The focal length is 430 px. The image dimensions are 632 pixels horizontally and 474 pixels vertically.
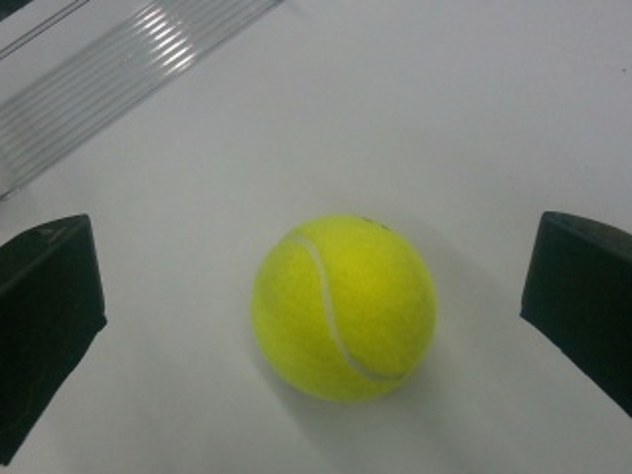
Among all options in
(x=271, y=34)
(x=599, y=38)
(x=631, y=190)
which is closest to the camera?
(x=631, y=190)

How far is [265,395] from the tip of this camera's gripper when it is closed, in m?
0.09

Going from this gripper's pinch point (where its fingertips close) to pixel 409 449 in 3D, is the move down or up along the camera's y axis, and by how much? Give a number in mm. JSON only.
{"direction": "down", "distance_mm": 71}

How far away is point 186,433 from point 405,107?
199 mm

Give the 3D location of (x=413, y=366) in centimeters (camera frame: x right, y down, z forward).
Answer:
(3.1, 4.2, 14.2)

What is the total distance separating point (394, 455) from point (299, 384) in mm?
51

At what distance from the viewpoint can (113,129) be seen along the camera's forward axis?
10.93 inches

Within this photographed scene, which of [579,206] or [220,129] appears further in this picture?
[220,129]

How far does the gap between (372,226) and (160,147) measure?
17.1cm

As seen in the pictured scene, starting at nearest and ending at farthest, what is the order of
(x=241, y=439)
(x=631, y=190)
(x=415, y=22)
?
1. (x=241, y=439)
2. (x=631, y=190)
3. (x=415, y=22)

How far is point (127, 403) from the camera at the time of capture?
0.614ft

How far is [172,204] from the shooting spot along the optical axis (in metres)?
0.24

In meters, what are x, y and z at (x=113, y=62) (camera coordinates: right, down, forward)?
(-0.152, -0.131, 0.309)

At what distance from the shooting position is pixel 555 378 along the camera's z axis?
0.552 ft

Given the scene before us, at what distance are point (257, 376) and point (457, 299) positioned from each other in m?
0.09

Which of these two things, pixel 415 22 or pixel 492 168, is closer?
pixel 492 168

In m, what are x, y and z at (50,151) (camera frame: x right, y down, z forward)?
(-0.180, -0.058, 0.275)

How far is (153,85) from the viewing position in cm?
28.8

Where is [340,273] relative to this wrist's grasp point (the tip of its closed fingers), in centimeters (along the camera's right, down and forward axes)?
(0.8, 0.3, 1.9)

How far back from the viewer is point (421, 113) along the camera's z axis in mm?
240

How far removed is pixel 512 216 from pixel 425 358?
0.08 metres

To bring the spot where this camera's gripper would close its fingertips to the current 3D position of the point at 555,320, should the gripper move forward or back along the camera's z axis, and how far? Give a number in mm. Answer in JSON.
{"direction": "back", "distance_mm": 30}

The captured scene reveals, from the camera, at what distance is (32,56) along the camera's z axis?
0.33 meters

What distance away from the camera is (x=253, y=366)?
186 millimetres

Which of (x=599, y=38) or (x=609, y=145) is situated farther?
(x=599, y=38)

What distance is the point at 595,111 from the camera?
0.22 metres

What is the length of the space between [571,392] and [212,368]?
0.467 feet
